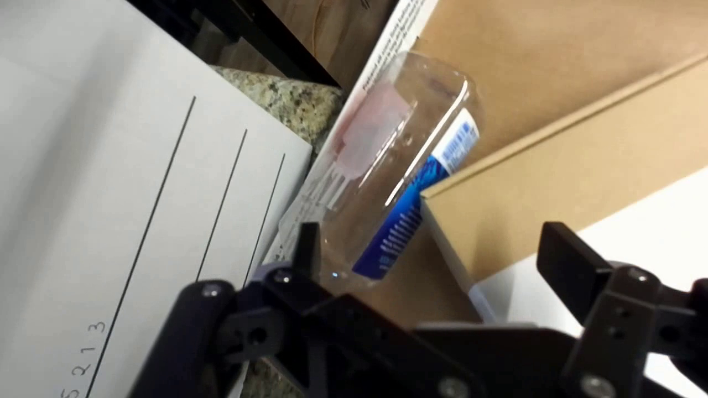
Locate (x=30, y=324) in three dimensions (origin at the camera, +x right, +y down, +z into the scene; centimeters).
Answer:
(-12.8, 4.9, 15.9)

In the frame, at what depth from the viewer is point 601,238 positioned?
18.9 cm

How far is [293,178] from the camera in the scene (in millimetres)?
296

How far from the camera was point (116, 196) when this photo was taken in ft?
0.59

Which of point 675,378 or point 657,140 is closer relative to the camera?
point 675,378

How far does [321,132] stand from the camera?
0.32 metres

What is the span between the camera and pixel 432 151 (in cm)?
21.1

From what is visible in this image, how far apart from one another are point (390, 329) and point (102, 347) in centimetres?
16.5

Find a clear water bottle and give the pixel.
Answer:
(398, 165)

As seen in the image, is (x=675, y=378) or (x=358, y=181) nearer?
(x=675, y=378)

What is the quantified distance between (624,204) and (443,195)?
8.3 centimetres

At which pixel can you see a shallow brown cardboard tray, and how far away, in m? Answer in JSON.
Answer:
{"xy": [553, 50], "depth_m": 0.257}

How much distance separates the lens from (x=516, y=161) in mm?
209

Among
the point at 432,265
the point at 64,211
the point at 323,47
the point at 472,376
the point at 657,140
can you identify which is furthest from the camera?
the point at 323,47

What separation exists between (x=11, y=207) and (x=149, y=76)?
0.251 feet

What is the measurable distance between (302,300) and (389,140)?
133 millimetres

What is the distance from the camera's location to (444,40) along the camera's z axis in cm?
28.9

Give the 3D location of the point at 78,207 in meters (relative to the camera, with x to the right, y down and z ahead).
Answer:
(-0.114, 0.003, 0.167)

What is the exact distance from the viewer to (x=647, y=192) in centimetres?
19.1
